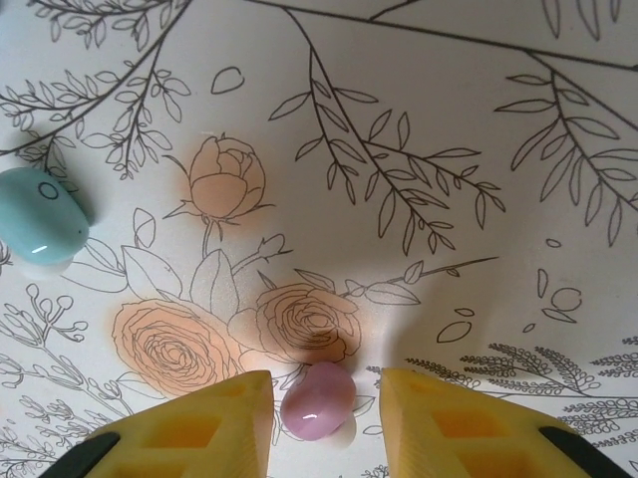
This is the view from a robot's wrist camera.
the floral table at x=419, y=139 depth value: 2.7 inches
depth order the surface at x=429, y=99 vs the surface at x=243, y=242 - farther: the surface at x=243, y=242
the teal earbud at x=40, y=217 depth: 3.1 inches
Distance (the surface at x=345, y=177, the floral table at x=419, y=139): 0.6 inches
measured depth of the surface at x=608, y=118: 2.4 inches
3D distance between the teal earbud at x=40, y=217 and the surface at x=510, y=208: 3.7 inches
